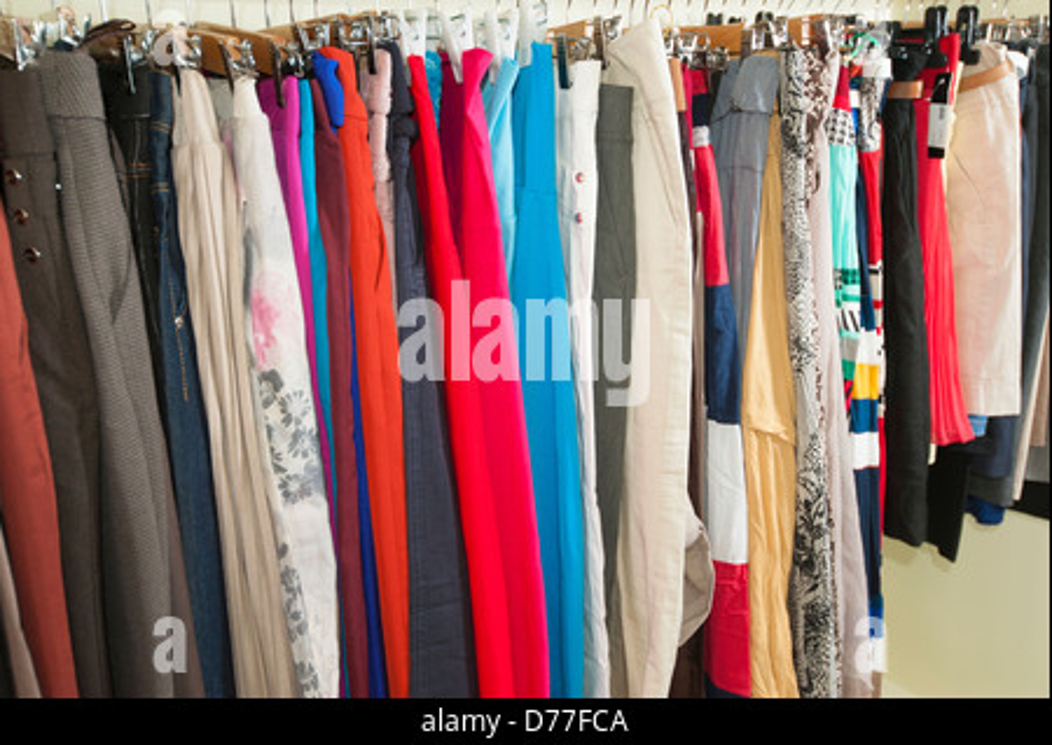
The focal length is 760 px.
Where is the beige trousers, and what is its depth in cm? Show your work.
Pixel: (655, 395)
Opposite edges: (655, 22), (655, 694)
Size in pixels = 694 - 22 = 672 px
Actual size ≈ 86.7 cm
Distance from the camera = focal length × actual size / size in pixels = 760 × 86.7 / 672 = 98.1 cm
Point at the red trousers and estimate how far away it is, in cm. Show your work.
Pixel: (377, 374)
Opposite edges: (344, 52), (405, 697)
Size in pixels = √((405 - 344)² + (697 - 52)²) = 648 px
Actual size ≈ 76.8 cm
Distance from the camera = focal length × actual size / size in pixels = 760 × 76.8 / 648 = 90.1 cm
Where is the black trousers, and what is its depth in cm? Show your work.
Pixel: (426, 458)
Opposite edges: (389, 43), (445, 697)
Size in pixels = √((445 - 389)² + (697 - 43)²) = 656 px
Actual size ≈ 80.7 cm
Distance from the camera = focal length × actual size / size in pixels = 760 × 80.7 / 656 = 93.5 cm
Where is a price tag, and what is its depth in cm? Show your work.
Pixel: (938, 117)
Opposite edges: (936, 157), (943, 73)
Size in pixels = √((943 - 936)² + (157 - 73)²) = 84 px
Actual size ≈ 12.2 cm
Distance from the camera = focal length × actual size / size in pixels = 760 × 12.2 / 84 = 110.4 cm
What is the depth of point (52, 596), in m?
0.773
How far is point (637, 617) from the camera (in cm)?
101.5
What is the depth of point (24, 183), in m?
0.780
